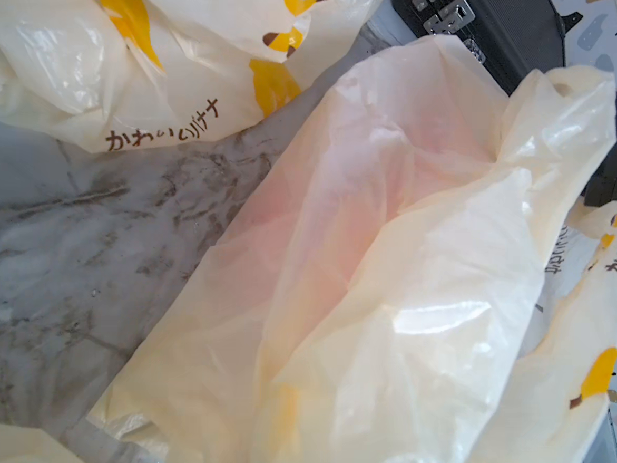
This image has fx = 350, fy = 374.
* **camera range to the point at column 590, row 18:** 0.635 meters
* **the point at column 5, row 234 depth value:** 0.145 meters
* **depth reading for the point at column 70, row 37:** 0.149 meters
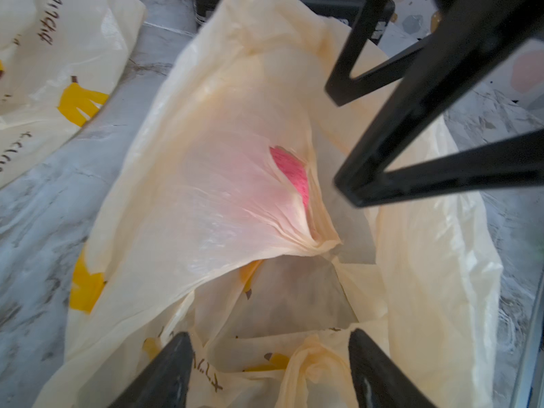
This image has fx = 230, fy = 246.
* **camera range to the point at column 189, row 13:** 0.358 meters
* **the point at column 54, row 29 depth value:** 0.204 meters
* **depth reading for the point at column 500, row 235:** 0.274 meters
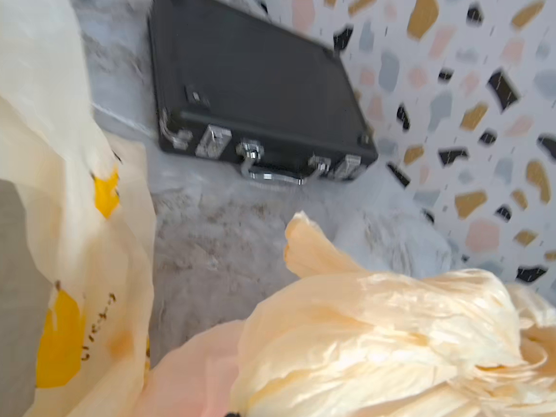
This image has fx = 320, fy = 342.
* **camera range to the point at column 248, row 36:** 0.436 meters
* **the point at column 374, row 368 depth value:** 0.103 meters
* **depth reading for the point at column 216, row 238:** 0.341 meters
